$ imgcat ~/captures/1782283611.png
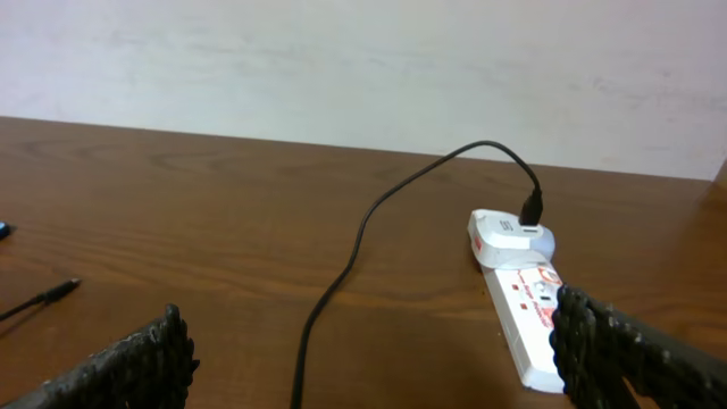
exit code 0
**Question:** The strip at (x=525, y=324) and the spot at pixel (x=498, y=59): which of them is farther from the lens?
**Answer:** spot at pixel (x=498, y=59)

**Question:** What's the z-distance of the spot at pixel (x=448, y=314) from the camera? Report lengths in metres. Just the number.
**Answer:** 0.319

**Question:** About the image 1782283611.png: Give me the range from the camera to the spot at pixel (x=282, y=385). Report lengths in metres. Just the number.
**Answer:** 0.253

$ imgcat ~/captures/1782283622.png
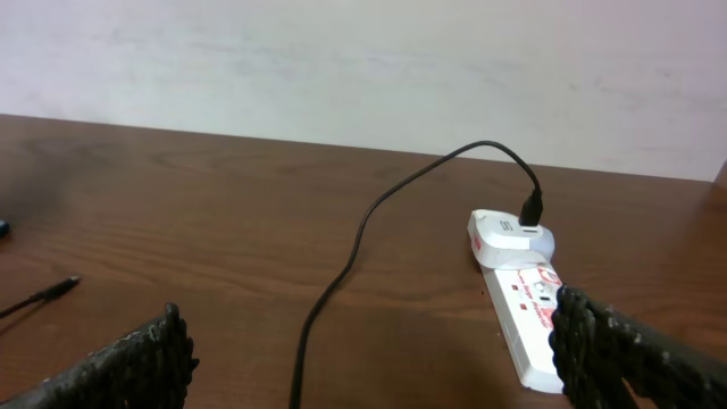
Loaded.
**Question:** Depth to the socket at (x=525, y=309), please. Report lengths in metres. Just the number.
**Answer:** 0.293

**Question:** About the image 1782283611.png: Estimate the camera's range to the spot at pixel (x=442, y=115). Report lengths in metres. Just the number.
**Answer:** 0.586

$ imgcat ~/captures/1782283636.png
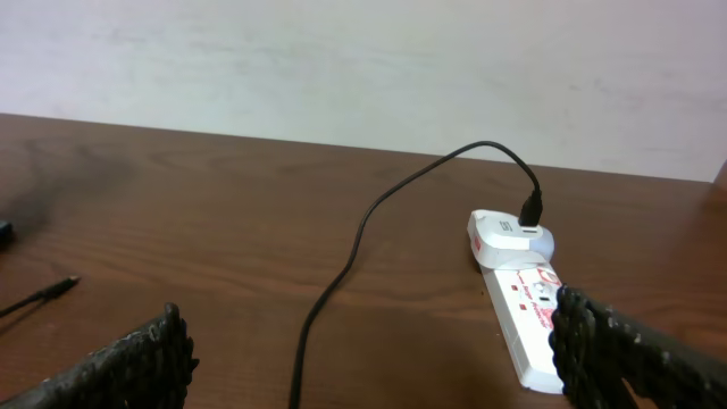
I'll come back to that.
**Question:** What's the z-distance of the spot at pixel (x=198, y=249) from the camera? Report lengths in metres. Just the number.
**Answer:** 0.368

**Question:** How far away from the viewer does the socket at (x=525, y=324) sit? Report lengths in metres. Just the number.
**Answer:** 0.281

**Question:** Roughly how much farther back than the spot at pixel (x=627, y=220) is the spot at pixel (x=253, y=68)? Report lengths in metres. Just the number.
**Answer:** 0.085

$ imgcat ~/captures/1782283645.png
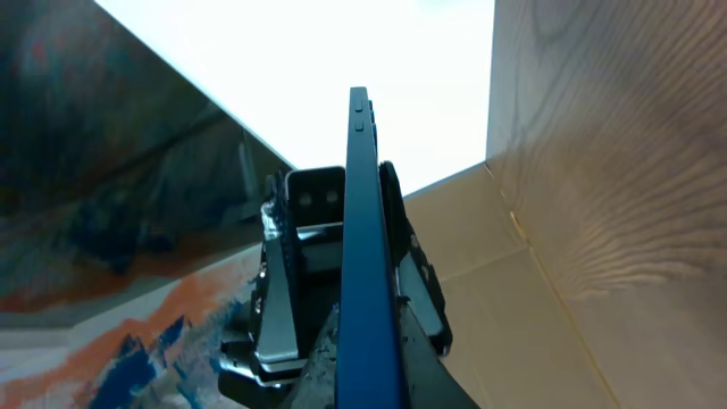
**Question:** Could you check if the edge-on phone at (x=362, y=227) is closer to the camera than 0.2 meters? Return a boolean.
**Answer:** true

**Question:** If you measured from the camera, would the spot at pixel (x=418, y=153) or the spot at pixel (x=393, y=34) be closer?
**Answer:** spot at pixel (x=393, y=34)

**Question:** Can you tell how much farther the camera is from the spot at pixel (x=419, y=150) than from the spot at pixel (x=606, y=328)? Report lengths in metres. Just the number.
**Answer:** 0.189

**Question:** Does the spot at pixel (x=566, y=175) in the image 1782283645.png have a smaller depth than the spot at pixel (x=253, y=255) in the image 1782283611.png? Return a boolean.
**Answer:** false

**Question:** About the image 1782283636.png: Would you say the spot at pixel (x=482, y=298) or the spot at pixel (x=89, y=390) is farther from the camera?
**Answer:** spot at pixel (x=482, y=298)

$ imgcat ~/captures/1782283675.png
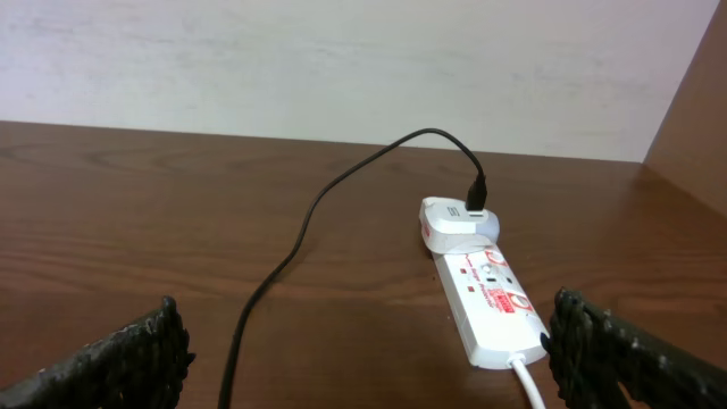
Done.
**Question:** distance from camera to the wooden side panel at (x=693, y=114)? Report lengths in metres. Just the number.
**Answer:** 0.561

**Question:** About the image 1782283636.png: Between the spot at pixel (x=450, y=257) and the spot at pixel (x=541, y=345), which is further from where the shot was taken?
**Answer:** spot at pixel (x=450, y=257)

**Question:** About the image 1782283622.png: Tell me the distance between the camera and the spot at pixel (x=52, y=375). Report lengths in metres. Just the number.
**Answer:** 0.246

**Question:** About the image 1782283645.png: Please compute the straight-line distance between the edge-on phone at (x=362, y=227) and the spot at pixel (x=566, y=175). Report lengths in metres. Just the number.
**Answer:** 0.453

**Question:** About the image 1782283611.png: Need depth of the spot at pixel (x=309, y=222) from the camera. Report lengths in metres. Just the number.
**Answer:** 0.426

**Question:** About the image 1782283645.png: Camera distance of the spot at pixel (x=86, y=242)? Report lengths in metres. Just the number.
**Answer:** 0.992

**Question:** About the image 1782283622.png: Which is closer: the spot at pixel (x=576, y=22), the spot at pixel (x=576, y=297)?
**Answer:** spot at pixel (x=576, y=297)

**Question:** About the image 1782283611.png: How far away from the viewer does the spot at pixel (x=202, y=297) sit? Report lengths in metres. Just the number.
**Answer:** 0.317

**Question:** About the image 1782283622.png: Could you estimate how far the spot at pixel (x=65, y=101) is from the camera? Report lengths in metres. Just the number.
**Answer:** 0.615

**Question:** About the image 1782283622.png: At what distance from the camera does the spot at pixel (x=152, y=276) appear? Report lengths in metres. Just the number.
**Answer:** 0.332

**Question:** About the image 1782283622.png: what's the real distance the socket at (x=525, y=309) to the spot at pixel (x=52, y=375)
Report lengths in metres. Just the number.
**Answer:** 0.344

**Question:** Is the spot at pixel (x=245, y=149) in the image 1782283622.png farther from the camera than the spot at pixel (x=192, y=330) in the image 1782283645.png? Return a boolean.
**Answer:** false

